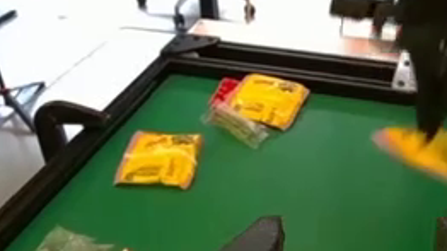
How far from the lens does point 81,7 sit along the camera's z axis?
327.0 cm

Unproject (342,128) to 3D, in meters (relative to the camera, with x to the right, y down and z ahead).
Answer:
(0.128, 0.004, 0.582)

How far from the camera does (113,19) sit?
3120 mm

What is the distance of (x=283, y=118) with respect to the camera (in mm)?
596

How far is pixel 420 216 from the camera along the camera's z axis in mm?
463

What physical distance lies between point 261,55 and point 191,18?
90.74 inches

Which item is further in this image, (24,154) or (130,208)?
(24,154)

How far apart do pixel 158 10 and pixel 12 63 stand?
84.5cm

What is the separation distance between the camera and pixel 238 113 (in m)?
0.601

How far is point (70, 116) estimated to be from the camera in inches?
23.49

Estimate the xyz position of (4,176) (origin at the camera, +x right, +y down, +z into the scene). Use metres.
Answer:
(-0.747, 0.179, 2.001)

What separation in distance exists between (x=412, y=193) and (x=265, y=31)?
0.369 m

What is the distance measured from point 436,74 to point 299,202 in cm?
17.4

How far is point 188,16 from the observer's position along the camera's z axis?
9.770ft

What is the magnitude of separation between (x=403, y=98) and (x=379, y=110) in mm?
32

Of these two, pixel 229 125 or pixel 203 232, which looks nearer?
pixel 203 232

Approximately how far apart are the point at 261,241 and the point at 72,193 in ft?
1.508

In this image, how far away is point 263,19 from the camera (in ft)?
9.674

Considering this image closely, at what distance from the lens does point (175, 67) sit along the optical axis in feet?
2.329

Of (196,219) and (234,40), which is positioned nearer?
(196,219)

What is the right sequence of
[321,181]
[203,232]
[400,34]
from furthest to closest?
[321,181] > [203,232] > [400,34]

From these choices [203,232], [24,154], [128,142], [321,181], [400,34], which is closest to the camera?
[400,34]

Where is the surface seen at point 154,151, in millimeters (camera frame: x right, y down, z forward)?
(-66, 26, 557)
